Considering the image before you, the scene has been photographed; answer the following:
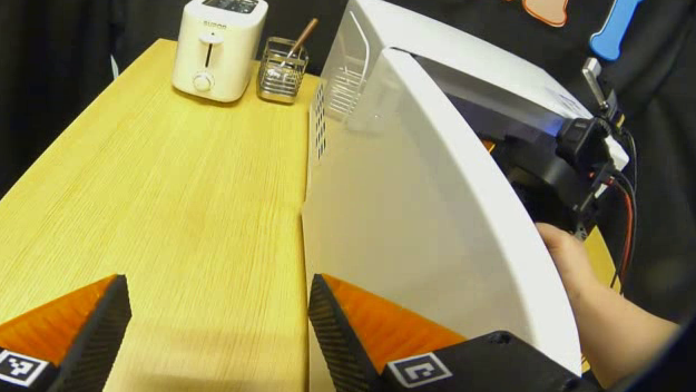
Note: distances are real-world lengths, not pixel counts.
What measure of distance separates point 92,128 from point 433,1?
700mm

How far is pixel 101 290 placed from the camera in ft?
0.356

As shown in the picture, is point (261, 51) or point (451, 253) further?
point (261, 51)

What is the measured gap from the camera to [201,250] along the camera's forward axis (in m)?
0.333

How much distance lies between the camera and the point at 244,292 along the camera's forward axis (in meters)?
0.325

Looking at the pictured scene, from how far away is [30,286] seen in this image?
20.9cm

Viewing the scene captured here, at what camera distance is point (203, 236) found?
344 mm

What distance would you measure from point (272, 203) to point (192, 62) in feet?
0.901

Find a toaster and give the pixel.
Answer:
(219, 43)

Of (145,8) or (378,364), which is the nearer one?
(378,364)

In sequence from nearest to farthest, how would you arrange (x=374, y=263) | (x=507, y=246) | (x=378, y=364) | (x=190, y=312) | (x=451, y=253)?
(x=378, y=364) → (x=507, y=246) → (x=451, y=253) → (x=374, y=263) → (x=190, y=312)

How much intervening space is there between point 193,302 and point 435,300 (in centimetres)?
22.0

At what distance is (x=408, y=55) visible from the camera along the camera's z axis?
11.09 inches

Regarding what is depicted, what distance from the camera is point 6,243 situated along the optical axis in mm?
214

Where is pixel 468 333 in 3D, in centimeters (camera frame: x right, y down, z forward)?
(6.0, 7.2, 14.7)

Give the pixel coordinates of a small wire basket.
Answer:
[282, 70]

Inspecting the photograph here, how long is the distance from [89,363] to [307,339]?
26.6cm

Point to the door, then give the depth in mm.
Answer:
(435, 222), 195 mm

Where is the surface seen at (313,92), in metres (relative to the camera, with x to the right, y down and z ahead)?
(-0.063, -0.228, 0.673)

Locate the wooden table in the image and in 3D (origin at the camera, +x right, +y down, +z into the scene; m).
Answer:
[168, 211], at (-0.186, 0.023, 0.343)

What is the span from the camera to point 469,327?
148 mm
